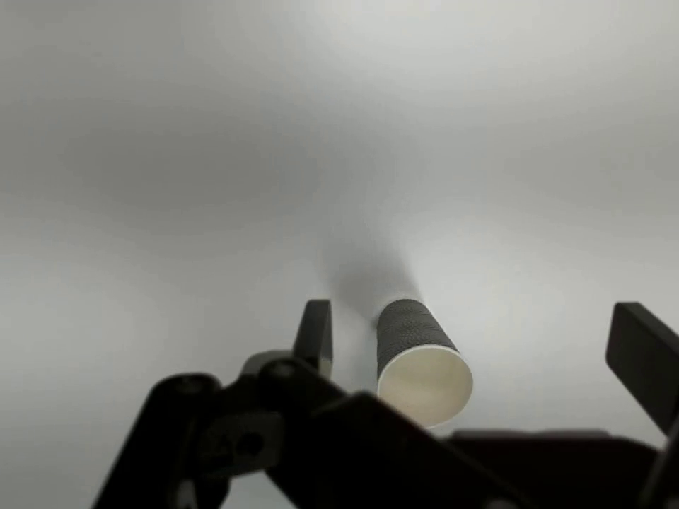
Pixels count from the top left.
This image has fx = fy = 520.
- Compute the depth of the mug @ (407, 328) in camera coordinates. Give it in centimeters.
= 47.9
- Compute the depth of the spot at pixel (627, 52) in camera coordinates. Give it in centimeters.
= 49.8
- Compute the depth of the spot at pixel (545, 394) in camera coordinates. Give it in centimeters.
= 63.0
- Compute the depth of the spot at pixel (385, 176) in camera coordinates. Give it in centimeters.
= 53.2
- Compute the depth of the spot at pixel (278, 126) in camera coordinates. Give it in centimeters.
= 51.1
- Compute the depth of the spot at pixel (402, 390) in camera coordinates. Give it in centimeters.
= 51.4
